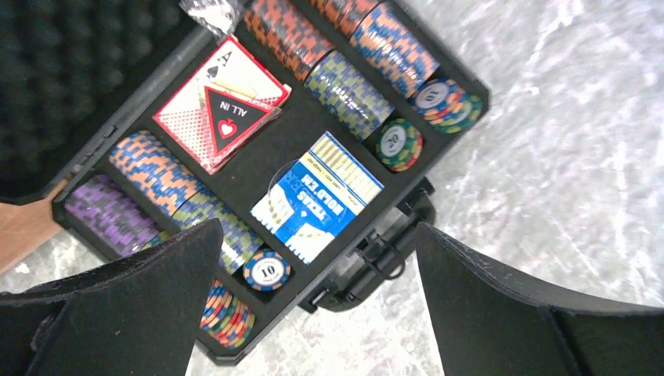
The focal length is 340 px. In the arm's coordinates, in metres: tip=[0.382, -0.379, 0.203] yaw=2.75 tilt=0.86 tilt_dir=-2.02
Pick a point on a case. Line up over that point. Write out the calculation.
Case: at (98, 78)
Going straight down, the gripper lands at: (314, 207)
Error right in the image ≈ -0.168 m
Error up in the image ≈ 0.100 m
Image right, in the arm's axes = (cos(yaw), sin(yaw)) = (cos(2.75), sin(2.75)) = (-0.924, 0.382)
Image up, in the arm's axes = (-sin(yaw), cos(yaw)) = (-0.382, -0.924)
Move = error right * image right + error up * image up = -0.168 * (-0.924, 0.382) + 0.100 * (-0.382, -0.924) = (0.117, -0.157) m
Goal = tip + move = (0.382, -0.379) + (0.117, -0.157) = (0.499, -0.536) m
Length of the move = sqrt(0.117^2 + (-0.157)^2) = 0.196 m
Lined up to begin with (within 0.02 m)? 0.196 >= 0.02, so no
